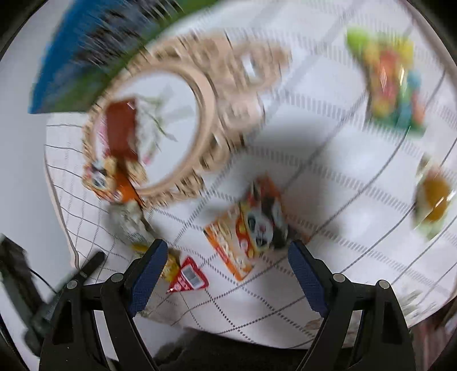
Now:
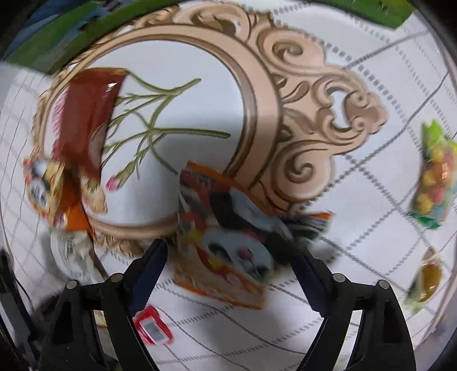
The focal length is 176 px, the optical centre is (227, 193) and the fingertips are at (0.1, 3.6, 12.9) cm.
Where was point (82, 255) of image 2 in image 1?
[135, 220]
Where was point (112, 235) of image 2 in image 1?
[153, 194]
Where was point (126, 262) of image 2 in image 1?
[165, 213]
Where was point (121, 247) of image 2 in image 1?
[160, 201]
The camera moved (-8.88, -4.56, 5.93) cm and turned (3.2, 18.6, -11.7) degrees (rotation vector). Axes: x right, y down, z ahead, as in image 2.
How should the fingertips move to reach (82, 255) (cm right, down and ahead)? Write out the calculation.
Match in image 1: (135, 220)
Lens distortion: too large to triangulate
Estimated depth ≈ 13.0 cm
Right of the camera ≈ -15.2 cm
Down from the camera ≈ 6.6 cm
Offset = (right, down, depth) - fingertips = (-15.2, 6.6, 13.0) - (0.1, 3.6, 12.9) = (-15.3, 3.0, 0.1) cm
Is that point where the fingertips would close? no
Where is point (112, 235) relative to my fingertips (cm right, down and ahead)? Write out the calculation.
Match in image 1: (153, 194)
Lens distortion: too large to triangulate
Estimated depth ≈ 11.1 cm
Right of the camera ≈ -8.8 cm
Down from the camera ≈ 3.2 cm
Offset = (right, down, depth) - fingertips = (-8.8, 3.2, 11.1) - (0.1, 3.6, 12.9) = (-8.9, -0.4, -1.8) cm
Is that point where the fingertips would close? no
